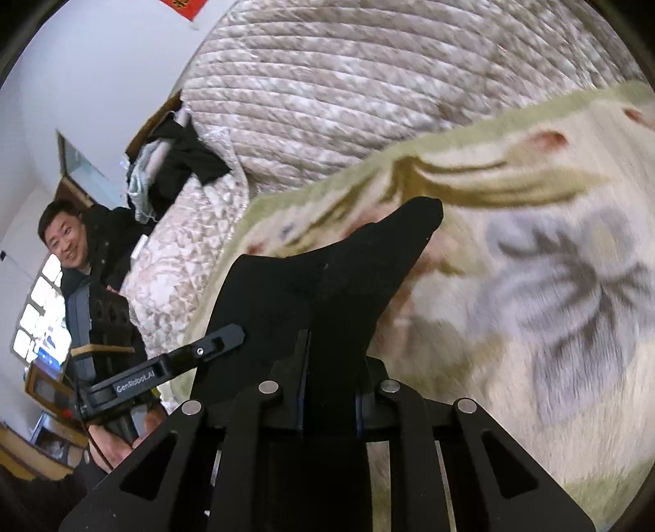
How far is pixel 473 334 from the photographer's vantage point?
0.487 feet

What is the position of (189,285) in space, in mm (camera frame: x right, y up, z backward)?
(-277, -22, -460)

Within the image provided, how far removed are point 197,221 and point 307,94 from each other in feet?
1.151

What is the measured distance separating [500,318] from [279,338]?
155mm

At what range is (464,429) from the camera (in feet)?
0.182

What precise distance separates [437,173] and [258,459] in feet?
1.049

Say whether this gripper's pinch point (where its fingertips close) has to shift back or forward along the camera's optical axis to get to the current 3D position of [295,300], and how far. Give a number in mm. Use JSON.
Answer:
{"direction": "forward", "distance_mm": 62}

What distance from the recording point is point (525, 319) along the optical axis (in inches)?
4.96

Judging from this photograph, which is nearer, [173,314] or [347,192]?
[347,192]

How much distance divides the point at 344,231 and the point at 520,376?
25.7 centimetres

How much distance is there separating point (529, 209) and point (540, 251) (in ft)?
0.158

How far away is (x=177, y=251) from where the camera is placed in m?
0.462

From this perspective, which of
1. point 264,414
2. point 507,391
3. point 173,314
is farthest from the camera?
point 173,314

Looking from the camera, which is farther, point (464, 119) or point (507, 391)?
point (464, 119)

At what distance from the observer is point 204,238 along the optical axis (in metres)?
0.501

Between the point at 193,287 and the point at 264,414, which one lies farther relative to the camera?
the point at 193,287

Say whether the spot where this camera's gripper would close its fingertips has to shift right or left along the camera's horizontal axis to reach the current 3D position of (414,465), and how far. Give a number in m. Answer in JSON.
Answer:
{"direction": "right", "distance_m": 0.020}

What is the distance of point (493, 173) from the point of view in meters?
0.215

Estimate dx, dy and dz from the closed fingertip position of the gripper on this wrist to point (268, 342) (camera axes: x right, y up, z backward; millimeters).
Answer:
(-42, -12, -44)

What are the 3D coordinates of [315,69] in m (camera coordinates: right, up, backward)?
(-0.019, 0.374, -0.347)

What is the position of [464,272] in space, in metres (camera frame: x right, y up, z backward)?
(0.112, 0.002, -0.183)

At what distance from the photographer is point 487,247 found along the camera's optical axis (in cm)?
17.8

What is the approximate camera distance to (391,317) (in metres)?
0.204

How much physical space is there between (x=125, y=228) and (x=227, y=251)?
1.680 feet

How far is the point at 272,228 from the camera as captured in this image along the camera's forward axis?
472mm

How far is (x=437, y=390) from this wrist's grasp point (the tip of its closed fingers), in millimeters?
84

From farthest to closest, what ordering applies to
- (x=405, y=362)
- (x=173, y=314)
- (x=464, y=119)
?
(x=173, y=314), (x=464, y=119), (x=405, y=362)
